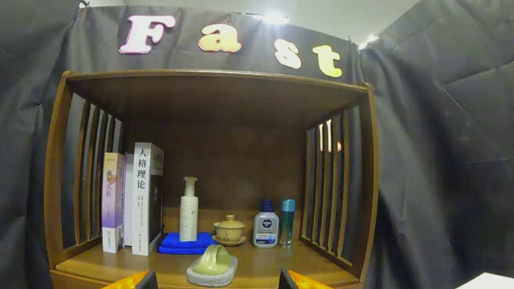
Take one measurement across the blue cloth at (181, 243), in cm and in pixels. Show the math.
Real size ≈ 12.9 cm
Endpoints: (159, 243), (216, 243)
Size in pixels = 216 - 159 = 57 px
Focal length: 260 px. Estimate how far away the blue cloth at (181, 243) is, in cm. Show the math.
Depth = focal length · real size / size in pixels = 260 · 12.9 / 57 = 58.8 cm
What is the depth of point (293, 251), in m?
0.587
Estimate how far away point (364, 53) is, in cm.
130.9
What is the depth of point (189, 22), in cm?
116.3
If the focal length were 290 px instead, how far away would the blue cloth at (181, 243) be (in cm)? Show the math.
Depth = focal length · real size / size in pixels = 290 · 12.9 / 57 = 65.6 cm
